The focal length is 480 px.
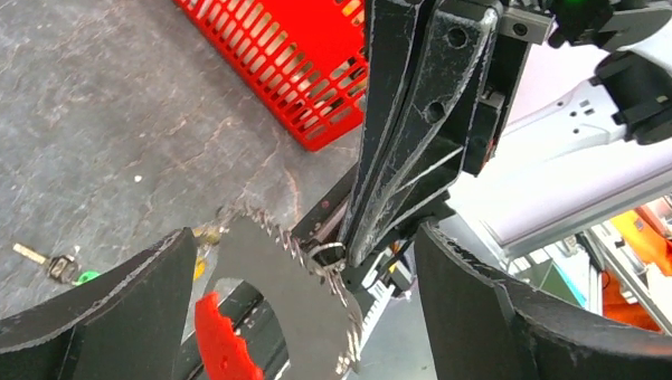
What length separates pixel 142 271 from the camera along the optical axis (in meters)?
0.102

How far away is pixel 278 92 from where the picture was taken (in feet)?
2.111

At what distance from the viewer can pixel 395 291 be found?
660 mm

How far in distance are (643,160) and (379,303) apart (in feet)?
1.579

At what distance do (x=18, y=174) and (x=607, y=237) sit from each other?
1.328 m

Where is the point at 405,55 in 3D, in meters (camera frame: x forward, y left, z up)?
(0.203, -0.029, 0.057)

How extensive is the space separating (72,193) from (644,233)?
57.07 inches

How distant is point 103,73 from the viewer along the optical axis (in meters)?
0.508

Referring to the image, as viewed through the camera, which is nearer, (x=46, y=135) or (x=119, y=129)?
(x=46, y=135)

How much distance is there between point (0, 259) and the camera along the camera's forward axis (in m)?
0.363

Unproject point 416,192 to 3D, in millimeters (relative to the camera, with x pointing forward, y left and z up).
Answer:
(249, -41, -1)

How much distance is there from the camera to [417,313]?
66.9 centimetres

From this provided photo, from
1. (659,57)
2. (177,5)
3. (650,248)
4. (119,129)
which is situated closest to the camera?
(659,57)

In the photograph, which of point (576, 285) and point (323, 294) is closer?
point (323, 294)

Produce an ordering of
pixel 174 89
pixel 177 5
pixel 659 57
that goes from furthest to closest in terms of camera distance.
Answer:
pixel 177 5 → pixel 174 89 → pixel 659 57

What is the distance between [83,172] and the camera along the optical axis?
1.451 ft

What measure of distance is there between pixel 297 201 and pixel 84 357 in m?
0.547

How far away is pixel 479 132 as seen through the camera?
237 millimetres

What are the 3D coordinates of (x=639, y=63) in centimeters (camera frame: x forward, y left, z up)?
(47.0, -28.9, 12.2)

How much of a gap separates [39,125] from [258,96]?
29.1cm

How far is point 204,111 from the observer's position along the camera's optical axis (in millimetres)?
583

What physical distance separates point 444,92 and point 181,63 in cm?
47.8

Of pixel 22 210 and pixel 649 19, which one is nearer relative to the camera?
pixel 649 19
